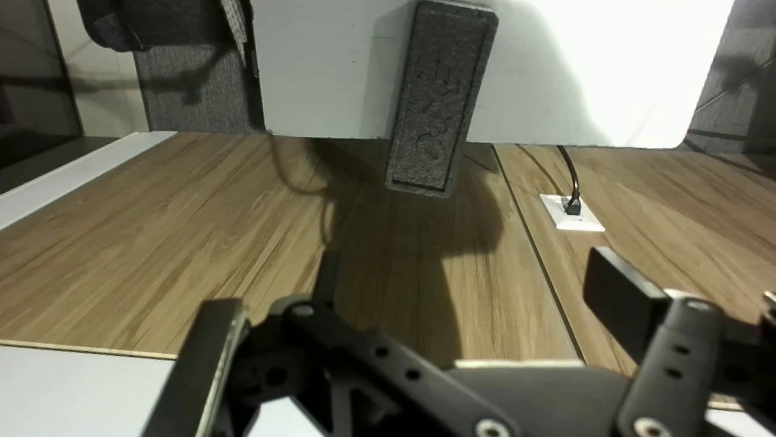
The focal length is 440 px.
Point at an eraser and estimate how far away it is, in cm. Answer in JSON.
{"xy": [438, 96], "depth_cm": 30.0}
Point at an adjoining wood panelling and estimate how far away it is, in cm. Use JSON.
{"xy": [182, 199], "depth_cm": 90.1}
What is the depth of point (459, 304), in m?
0.613
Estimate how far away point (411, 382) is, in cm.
8.3
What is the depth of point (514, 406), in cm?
8.5
